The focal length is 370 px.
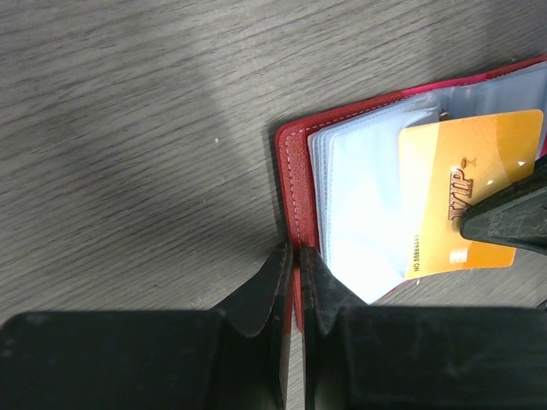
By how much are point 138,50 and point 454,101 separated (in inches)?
4.88

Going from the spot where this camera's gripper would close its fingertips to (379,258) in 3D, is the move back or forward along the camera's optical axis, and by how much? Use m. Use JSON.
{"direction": "forward", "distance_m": 0.019}

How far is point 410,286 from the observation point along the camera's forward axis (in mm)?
203

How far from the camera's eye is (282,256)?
12.8 centimetres

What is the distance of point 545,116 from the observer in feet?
0.57

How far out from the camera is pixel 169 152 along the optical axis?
115 millimetres

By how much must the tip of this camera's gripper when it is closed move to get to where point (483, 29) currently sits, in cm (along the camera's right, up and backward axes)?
(8.1, 9.3, 0.0)

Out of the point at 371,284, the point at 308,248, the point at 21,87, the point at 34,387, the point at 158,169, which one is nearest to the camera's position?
the point at 34,387

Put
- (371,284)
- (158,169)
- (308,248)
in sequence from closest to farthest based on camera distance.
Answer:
1. (158,169)
2. (308,248)
3. (371,284)

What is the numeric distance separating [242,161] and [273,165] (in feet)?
0.04

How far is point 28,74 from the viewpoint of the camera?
0.306 ft

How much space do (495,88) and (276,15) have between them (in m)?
0.11

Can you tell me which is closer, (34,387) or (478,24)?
(34,387)

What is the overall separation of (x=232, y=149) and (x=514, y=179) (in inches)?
4.72

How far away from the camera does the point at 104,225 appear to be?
11.6 centimetres

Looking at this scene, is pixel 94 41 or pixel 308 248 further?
pixel 308 248

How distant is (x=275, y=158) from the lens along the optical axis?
132 mm

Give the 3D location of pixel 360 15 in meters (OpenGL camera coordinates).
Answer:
(0.030, 0.064, -0.123)

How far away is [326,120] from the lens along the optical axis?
0.433 feet

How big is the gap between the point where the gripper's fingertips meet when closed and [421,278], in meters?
0.10

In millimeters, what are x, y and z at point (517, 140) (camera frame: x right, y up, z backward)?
(98, 26, -140)

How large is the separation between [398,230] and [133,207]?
0.11 meters

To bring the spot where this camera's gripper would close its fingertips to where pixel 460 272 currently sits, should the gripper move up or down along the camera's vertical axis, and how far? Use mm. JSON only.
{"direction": "down", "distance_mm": 23}

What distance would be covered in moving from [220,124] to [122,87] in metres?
0.03

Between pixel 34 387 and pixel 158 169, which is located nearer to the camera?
pixel 34 387

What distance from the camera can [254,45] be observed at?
0.370ft

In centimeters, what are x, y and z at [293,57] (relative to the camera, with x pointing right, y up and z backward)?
(0.7, 4.8, -11.9)
